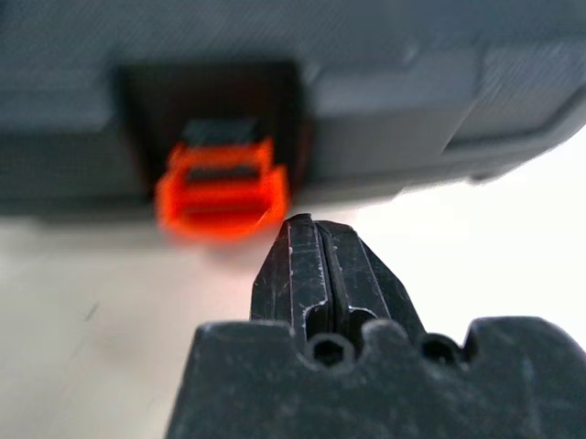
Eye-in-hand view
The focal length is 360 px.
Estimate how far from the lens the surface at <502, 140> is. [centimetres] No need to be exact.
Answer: Depth: 9 cm.
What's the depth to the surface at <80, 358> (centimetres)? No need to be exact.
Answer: Depth: 10 cm.
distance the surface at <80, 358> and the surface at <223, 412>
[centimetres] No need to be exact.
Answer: I'd say 9 cm.
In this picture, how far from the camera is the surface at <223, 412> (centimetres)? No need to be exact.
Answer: Roughly 4 cm from the viewpoint.
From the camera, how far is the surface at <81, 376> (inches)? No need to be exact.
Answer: Maybe 4 in.
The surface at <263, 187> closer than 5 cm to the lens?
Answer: nope
